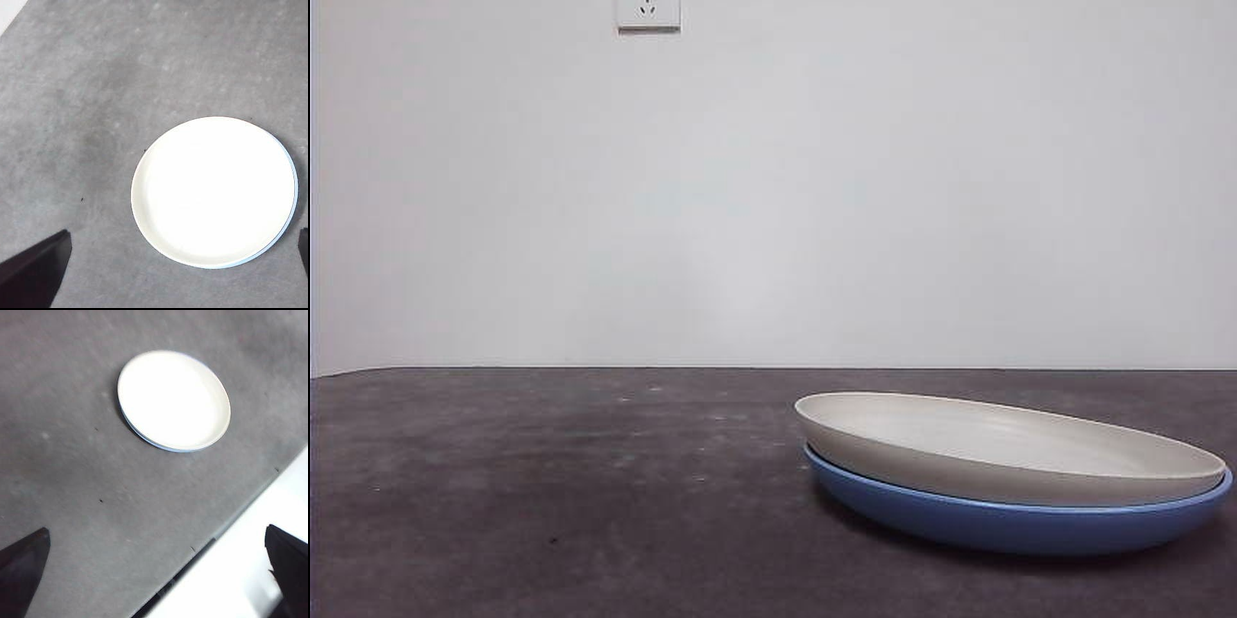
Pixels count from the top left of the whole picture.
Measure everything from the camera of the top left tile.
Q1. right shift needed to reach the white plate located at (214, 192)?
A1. Yes.

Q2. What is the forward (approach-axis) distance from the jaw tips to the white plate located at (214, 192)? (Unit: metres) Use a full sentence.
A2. The along-axis distance from the fingertips to the white plate located at (214, 192) works out to 0.263 m.

